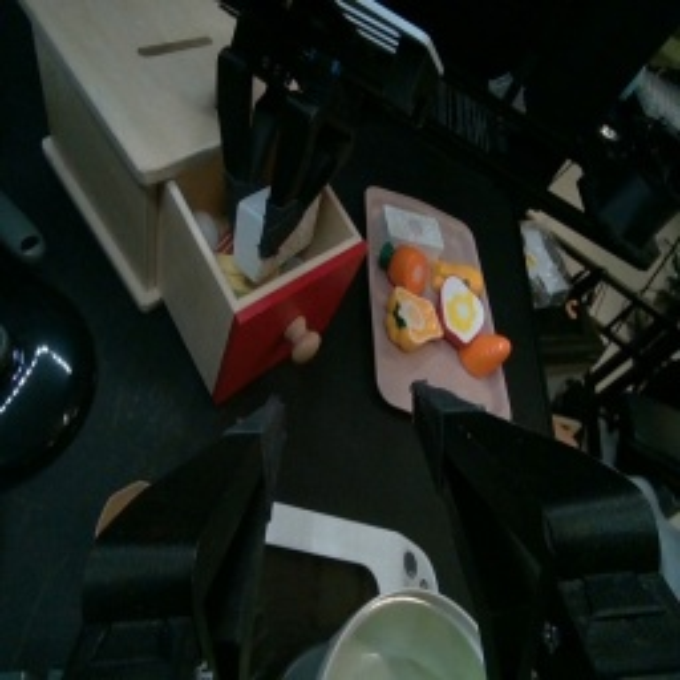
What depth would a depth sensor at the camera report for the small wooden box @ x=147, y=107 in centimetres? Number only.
26.6

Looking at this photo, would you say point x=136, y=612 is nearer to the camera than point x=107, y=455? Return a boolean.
True

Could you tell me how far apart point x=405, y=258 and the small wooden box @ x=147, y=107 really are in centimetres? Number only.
26.1

